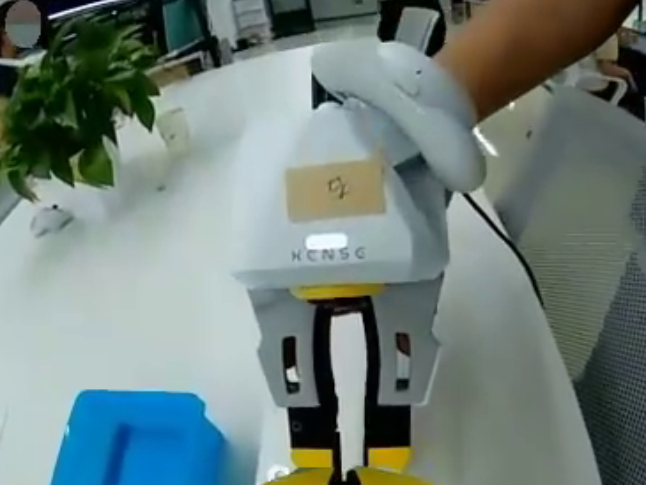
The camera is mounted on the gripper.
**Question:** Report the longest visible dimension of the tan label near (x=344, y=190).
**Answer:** 2.4 cm

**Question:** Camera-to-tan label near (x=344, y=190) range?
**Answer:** 9.2 cm

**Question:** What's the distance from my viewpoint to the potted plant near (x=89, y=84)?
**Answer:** 38.4 cm

